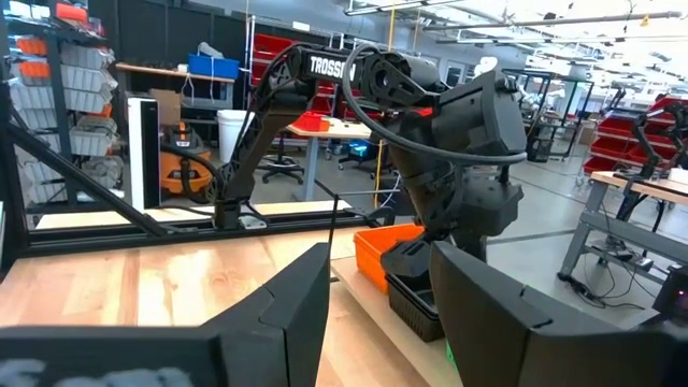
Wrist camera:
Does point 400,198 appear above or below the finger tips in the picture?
above
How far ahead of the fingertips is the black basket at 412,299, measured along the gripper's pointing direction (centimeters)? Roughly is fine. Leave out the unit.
30
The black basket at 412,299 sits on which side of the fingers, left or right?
right
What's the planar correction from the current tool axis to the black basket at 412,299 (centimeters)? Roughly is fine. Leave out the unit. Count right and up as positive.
(8, -24)
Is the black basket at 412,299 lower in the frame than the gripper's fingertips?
yes
